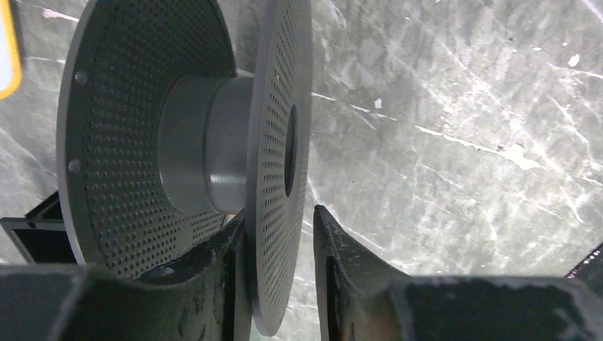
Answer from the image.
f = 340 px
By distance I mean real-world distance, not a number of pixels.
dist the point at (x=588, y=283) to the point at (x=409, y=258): 7 inches.
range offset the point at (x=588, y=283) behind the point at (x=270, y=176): 8 inches.
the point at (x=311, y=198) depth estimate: 13 inches.
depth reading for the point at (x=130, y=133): 6 inches.
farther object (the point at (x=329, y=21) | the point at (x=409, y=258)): The point at (x=409, y=258).
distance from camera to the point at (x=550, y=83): 10 inches.
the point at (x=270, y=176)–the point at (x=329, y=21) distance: 7 inches.
